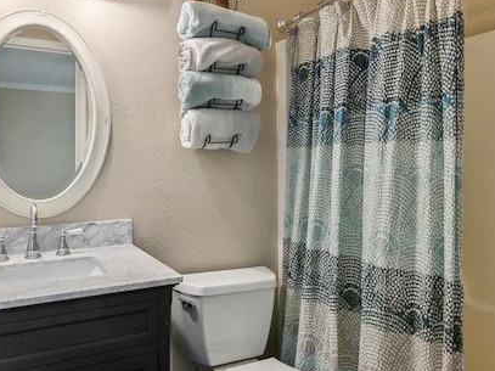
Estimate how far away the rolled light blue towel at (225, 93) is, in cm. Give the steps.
Endpoints: (177, 93), (261, 86)
Real size ≈ 37.0 cm
Size in pixels = √((261 - 177)² + (93 - 86)²) = 84 px
Focal length ≈ 400 px
Distance from the camera = focal length × real size / size in pixels = 400 × 37.0 / 84 = 176.2 cm
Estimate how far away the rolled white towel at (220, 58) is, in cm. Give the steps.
Endpoints: (178, 52), (263, 60)
Real size ≈ 37.1 cm
Size in pixels = √((263 - 178)² + (60 - 52)²) = 85 px
Distance from the camera = focal length × real size / size in pixels = 400 × 37.1 / 85 = 174.6 cm
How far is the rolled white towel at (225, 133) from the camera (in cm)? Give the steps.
Endpoints: (179, 129), (259, 132)
Real size ≈ 36.2 cm
Size in pixels = √((259 - 179)² + (132 - 129)²) = 80 px
Distance from the camera = focal length × real size / size in pixels = 400 × 36.2 / 80 = 181.0 cm
